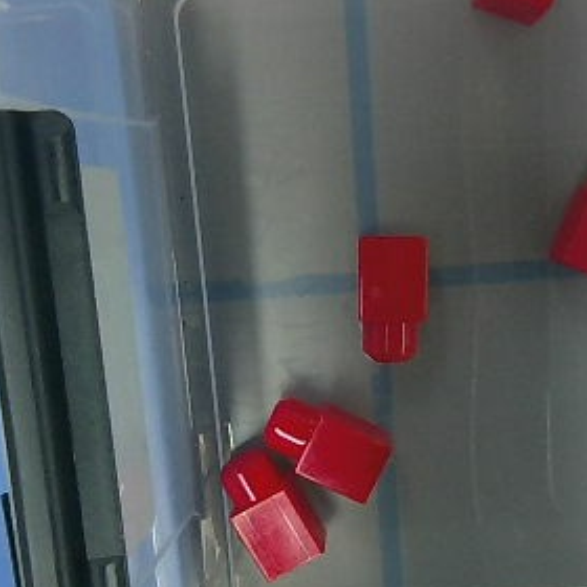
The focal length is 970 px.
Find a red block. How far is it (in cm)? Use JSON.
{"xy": [340, 449], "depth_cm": 43.9}
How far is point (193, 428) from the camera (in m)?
0.473
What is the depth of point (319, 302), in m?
0.464
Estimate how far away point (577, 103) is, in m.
0.448
